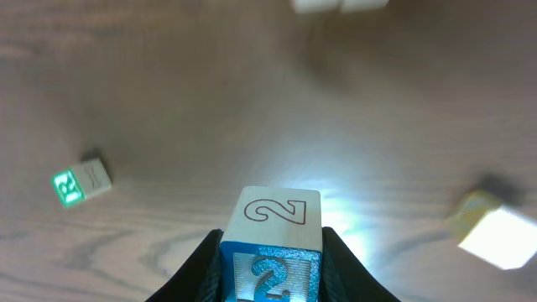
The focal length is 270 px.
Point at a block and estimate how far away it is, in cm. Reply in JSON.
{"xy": [271, 244], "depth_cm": 7.6}
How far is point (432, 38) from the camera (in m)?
0.173
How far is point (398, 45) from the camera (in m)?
0.178
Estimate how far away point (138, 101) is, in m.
0.236
